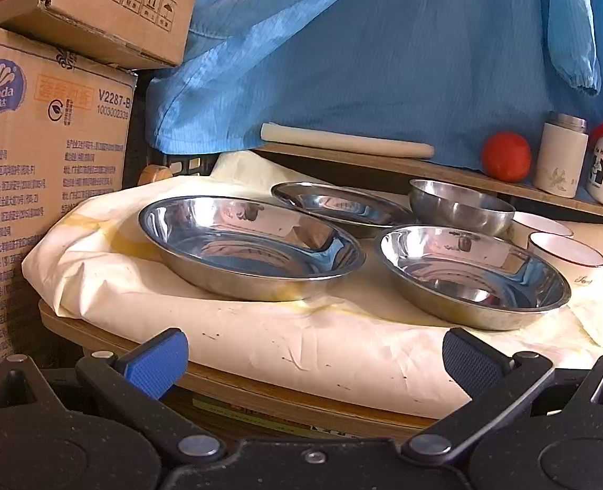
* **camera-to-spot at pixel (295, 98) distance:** 51cm
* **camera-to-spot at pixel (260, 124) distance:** 50cm
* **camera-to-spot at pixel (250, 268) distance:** 27cm
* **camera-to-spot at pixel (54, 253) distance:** 21cm
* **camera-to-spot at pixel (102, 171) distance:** 31cm
